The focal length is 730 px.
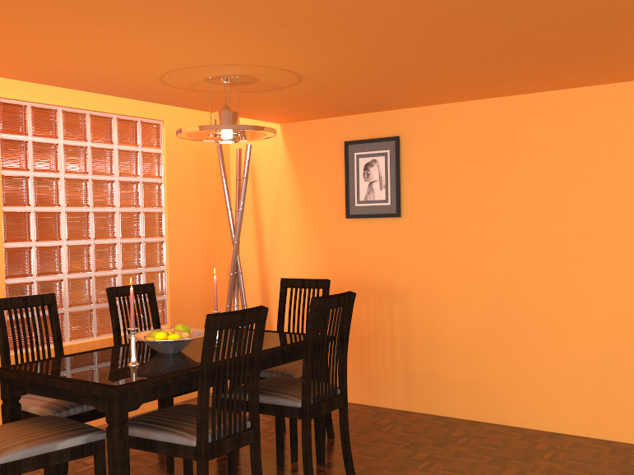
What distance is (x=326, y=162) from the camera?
4.43 metres

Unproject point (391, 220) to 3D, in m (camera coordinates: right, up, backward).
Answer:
(0.42, 0.10, -4.18)

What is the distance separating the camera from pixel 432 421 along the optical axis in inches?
155

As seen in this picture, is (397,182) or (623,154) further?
(397,182)

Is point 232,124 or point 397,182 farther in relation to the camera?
point 397,182

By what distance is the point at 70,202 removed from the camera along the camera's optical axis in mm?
3820

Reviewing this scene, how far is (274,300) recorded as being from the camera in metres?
4.68

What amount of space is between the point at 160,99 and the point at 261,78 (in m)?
0.71

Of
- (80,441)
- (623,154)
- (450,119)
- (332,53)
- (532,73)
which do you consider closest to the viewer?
(80,441)

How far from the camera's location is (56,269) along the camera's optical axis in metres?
3.75

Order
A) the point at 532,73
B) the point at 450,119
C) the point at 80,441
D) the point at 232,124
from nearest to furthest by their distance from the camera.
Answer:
the point at 80,441 → the point at 232,124 → the point at 532,73 → the point at 450,119

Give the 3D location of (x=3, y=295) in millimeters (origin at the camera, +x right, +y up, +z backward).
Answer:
(-1510, -279, -3479)

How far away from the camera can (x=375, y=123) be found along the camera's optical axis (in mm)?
4225

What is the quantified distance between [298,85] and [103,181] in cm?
132

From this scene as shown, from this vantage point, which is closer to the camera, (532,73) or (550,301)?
(532,73)

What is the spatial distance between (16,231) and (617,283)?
2.93 meters

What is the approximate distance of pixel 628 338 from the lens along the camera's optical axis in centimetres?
348

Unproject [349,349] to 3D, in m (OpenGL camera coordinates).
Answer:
(0.20, -0.67, -4.36)

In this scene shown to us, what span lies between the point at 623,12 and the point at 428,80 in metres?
1.12

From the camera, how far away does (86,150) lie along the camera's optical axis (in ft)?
12.8

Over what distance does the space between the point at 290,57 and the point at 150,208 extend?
1.80m

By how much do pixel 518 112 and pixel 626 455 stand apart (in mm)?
1724

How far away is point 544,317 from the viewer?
3704 millimetres
